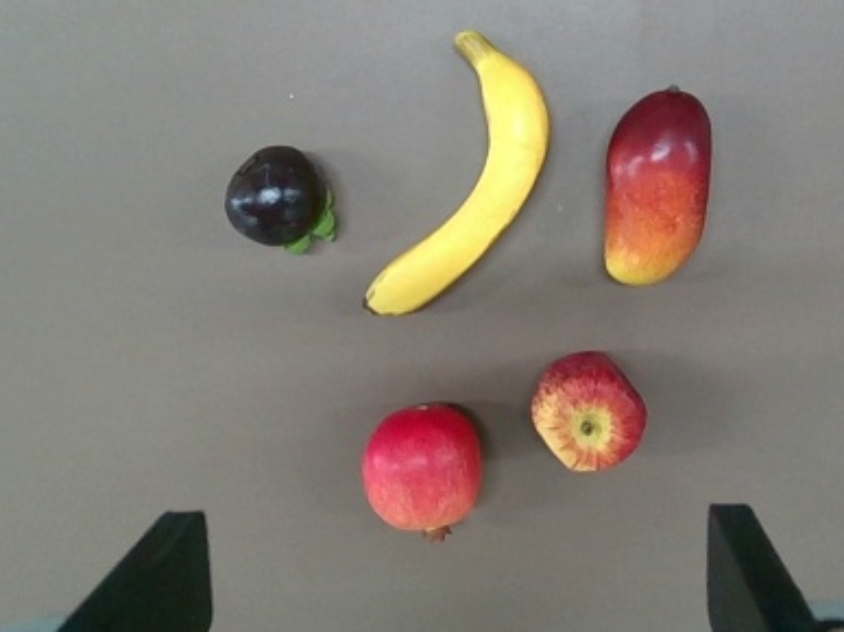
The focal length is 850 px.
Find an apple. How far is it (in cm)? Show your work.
Pixel: (585, 410)
Opposite edges: (554, 362), (620, 462)
Apparent span = √((620 - 554)² + (462 - 362)²) = 120 px
Actual span ≈ 7.3 cm
Distance = focal length × actual span / apparent span = 850 × 7.3 / 120 = 51.7 cm
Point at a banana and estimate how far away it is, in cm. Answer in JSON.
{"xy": [476, 208], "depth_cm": 52.3}
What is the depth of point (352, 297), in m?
0.568
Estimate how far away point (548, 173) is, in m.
0.550
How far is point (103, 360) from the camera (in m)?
0.582
